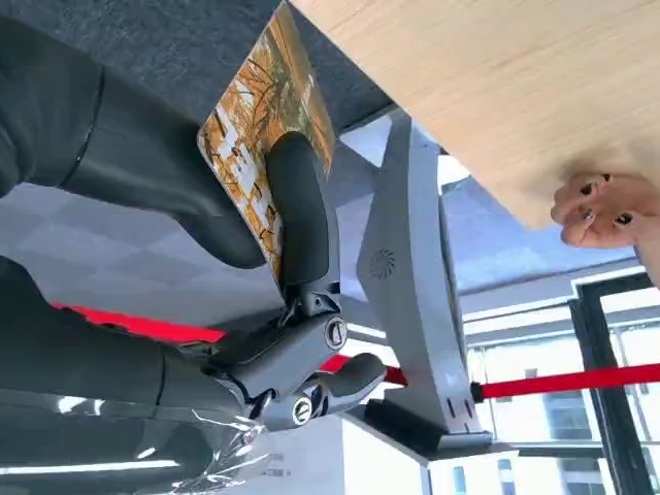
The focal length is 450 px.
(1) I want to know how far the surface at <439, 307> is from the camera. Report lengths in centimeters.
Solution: 130.8 centimeters
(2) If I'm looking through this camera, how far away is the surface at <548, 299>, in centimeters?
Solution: 317.6 centimeters
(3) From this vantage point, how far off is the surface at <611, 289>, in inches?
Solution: 122.5 inches
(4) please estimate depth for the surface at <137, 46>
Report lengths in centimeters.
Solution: 120.6 centimeters
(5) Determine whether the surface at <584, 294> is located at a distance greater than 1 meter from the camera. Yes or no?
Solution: Yes
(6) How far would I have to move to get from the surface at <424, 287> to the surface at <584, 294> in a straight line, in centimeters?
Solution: 250.1 centimeters
